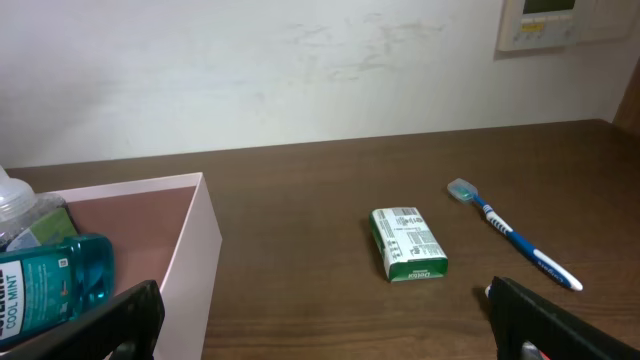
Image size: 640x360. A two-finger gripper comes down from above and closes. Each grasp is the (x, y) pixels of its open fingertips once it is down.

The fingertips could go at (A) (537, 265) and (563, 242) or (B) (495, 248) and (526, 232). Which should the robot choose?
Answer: B

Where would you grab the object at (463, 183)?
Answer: [[498, 251], [504, 212]]

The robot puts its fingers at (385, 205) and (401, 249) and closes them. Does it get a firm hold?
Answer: No

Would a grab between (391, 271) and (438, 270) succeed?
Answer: No

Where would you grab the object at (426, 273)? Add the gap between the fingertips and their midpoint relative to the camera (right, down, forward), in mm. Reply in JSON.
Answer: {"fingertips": [[360, 245], [442, 243]], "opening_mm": 86, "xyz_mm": [91, 71, 350]}

